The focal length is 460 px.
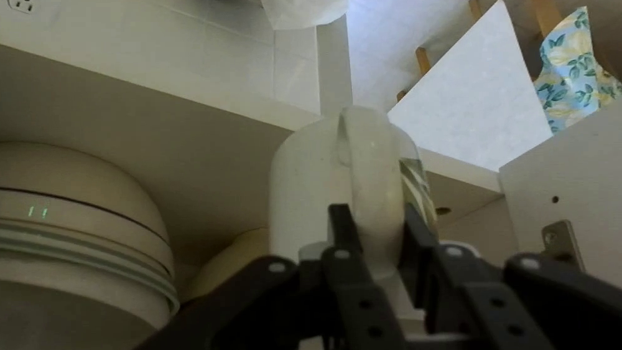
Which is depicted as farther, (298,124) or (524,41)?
(524,41)

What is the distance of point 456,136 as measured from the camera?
1.851 ft

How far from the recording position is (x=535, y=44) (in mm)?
2274

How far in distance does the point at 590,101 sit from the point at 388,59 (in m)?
0.942

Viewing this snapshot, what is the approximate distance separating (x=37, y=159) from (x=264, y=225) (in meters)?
0.181

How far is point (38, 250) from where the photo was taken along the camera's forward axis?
21.9 cm

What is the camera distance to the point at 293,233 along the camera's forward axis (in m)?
0.187

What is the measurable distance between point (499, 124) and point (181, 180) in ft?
1.178

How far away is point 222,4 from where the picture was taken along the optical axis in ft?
2.322

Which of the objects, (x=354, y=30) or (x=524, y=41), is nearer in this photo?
(x=354, y=30)

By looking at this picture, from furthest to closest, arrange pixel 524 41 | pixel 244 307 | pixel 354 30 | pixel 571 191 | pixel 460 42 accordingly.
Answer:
pixel 524 41 → pixel 354 30 → pixel 460 42 → pixel 571 191 → pixel 244 307

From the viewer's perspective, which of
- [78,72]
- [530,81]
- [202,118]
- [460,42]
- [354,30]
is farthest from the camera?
[354,30]

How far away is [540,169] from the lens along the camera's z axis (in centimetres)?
32.5

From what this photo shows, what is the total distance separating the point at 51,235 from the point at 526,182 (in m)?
0.305

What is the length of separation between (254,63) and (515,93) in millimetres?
366

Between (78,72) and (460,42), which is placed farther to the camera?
(460,42)

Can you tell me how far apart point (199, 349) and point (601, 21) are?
261.8cm

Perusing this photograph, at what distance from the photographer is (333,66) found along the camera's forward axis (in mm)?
761

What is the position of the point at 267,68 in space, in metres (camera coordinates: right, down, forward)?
(-0.067, -0.162, 0.693)

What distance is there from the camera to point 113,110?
248 mm

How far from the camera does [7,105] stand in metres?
0.240

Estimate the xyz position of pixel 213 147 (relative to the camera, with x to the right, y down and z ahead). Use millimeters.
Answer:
(-61, -17, 281)

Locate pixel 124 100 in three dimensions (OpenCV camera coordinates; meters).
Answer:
(-0.100, -0.040, 0.241)
